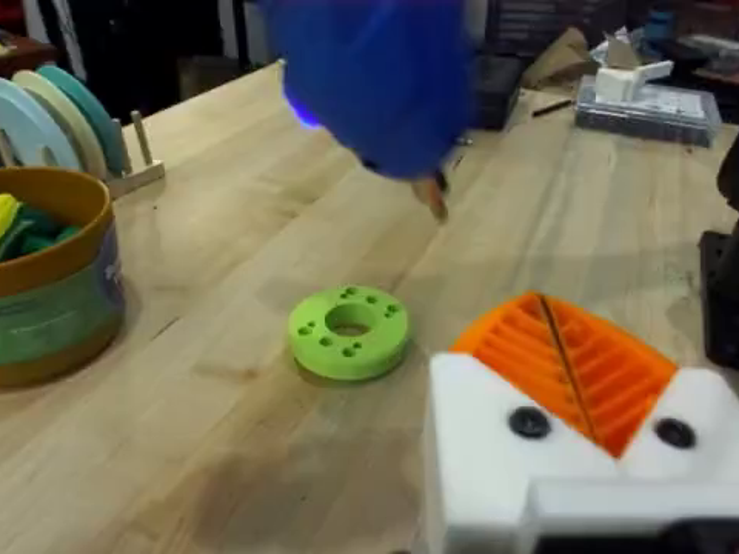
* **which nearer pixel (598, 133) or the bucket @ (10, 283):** bucket @ (10, 283)
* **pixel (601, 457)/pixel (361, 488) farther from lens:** pixel (361, 488)
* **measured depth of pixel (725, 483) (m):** 0.089
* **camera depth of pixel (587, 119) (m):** 0.793
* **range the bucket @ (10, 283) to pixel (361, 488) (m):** 0.229
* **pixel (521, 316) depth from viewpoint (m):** 0.151
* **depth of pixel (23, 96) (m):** 0.512
